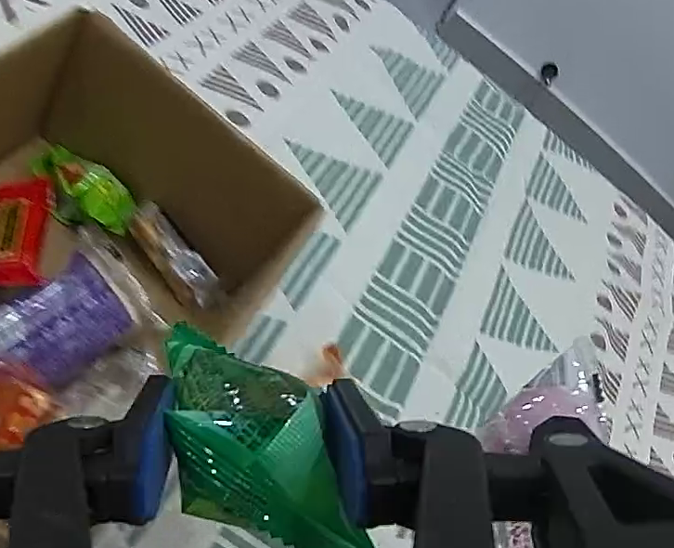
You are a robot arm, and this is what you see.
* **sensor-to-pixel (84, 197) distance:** 31 cm.
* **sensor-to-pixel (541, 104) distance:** 154 cm.
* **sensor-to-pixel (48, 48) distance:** 28 cm.
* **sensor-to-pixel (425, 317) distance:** 44 cm.
